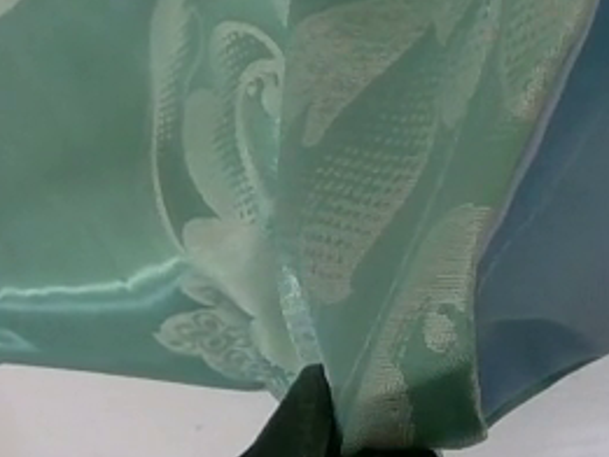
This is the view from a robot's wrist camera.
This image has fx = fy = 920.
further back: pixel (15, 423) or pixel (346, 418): pixel (15, 423)
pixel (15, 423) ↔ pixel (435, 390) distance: 342 millimeters
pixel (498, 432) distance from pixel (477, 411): 154 millimeters
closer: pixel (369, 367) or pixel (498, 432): pixel (369, 367)
